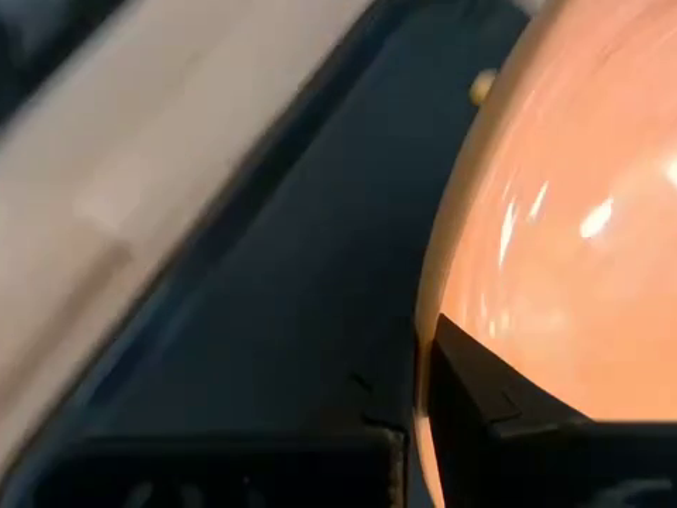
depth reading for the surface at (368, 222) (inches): 12
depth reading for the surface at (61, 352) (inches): 10
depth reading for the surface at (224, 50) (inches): 12
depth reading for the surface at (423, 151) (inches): 12
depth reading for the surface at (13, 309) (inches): 10
